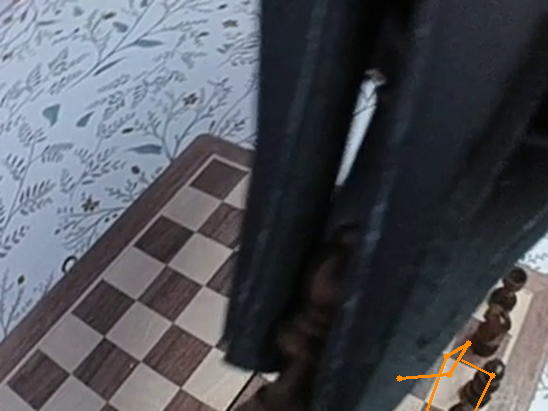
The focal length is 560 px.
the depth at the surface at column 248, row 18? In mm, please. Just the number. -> 575
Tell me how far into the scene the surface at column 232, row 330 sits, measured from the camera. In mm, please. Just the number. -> 82
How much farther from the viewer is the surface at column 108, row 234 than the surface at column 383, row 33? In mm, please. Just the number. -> 289
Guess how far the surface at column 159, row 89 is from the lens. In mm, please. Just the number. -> 505
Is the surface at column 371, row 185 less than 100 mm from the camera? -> Yes
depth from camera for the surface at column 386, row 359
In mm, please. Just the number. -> 70
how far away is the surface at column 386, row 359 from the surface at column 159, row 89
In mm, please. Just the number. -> 468
